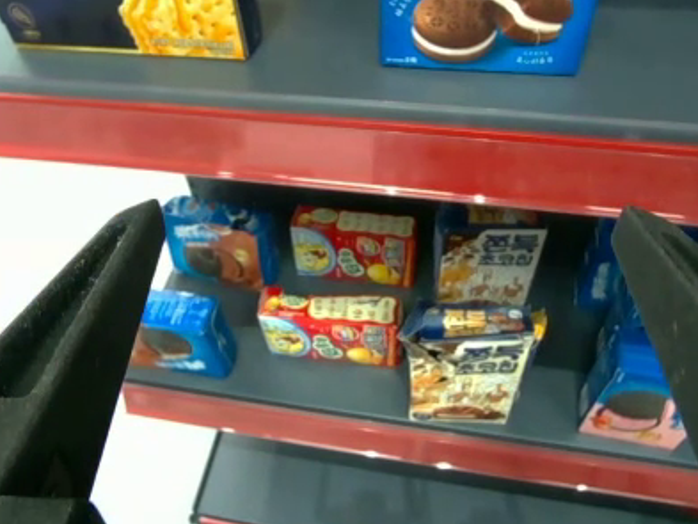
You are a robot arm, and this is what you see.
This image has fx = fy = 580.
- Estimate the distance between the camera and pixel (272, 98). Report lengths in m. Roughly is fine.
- 0.30 m.
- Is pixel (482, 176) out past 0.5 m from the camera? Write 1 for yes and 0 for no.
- 0
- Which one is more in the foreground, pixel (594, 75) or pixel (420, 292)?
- Pixel (594, 75).
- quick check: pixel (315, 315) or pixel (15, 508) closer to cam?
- Pixel (15, 508).
